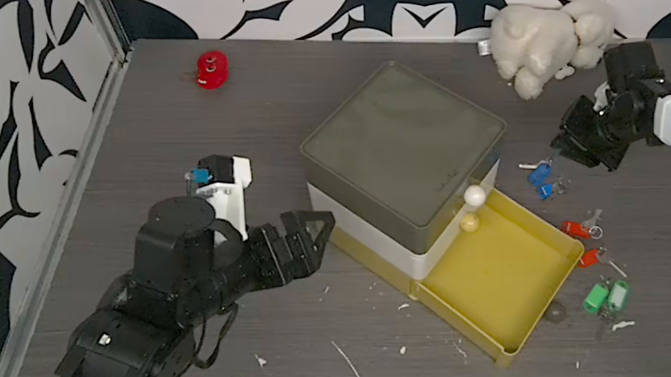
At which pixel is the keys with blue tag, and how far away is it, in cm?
(539, 172), 104.9 cm
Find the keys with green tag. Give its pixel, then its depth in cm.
(598, 293), 91.4 cm
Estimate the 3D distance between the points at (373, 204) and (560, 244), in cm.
32.0
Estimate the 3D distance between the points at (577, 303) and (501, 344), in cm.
15.5
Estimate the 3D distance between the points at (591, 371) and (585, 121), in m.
0.334
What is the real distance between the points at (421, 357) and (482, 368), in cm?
8.2
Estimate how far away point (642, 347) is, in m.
0.871
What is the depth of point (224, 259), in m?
0.624
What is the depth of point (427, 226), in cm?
74.5
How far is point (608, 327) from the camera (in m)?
0.889
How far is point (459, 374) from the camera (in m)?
0.849
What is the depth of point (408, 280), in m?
0.864
